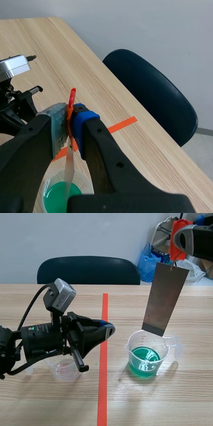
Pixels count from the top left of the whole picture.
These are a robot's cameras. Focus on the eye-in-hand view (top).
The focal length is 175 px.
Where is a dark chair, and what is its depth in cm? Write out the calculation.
Location: (155, 98)
Endpoints: (116, 49), (193, 133)
Apparent size = √((193 - 116)² + (133 - 49)²) = 114 px
Physical size ≈ 40.5 cm
Distance = focal length × physical size / apparent size = 175 × 40.5 / 114 = 62.2 cm
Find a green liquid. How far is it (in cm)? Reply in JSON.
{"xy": [55, 195], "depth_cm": 35.1}
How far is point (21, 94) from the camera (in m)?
0.29
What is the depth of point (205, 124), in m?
1.44
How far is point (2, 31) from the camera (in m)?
0.69
